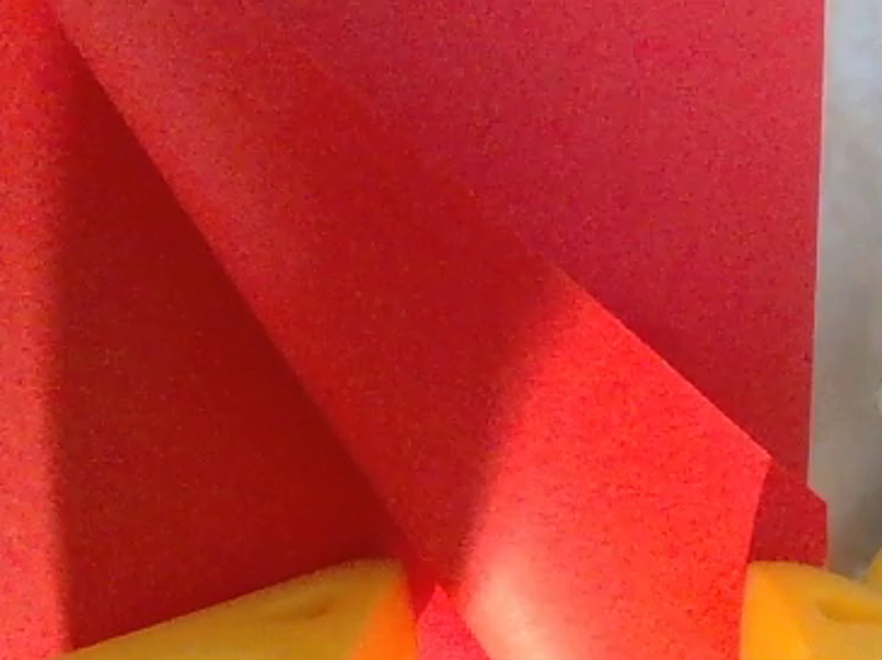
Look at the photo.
Compute the lateral displacement of the red sheet at (x=535, y=83) from the center of the fingertips. Use cm. Leave out the unit. Positive means right.
Answer: -0.4
How much does the wrist need to advance for the fingertips to be even with the red sheet at (x=535, y=83) in cm? Leave out the unit.
Answer: 2.1
